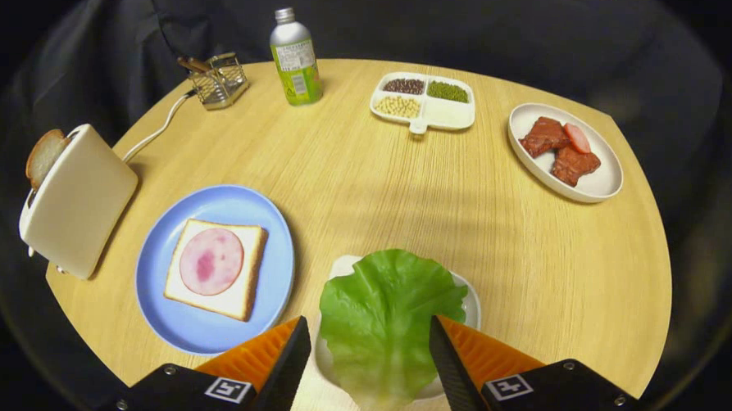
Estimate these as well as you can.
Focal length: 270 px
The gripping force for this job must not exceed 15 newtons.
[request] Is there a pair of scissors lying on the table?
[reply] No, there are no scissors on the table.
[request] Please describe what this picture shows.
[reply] A gripper with orange and black fingers is positioned over a green lettuce leaf on a wooden table that also holds a toaster, a blue plate with bread and a slice of meat, a bottle, a divided tray of beans, and a white dish of reddish-brown food.
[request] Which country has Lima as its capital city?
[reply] Peru has Lima as its capital city.
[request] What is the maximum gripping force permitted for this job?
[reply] 15 newtons
[request] Which is the more faraway one, the blue plate located at (166, 294) or the spot at (544, 160)?
[reply] the spot at (544, 160)
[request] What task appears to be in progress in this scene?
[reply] A sandwich appears to be in the process of being assembled.
[request] If you measured from the camera, would the counter located at (363, 180) or the leafy greens located at (386, 319) be closer?
[reply] the leafy greens
[request] Seen from the camera, which is farther off, the spot at (474, 275) or the bottle located at (296, 58)?
[reply] the bottle located at (296, 58)
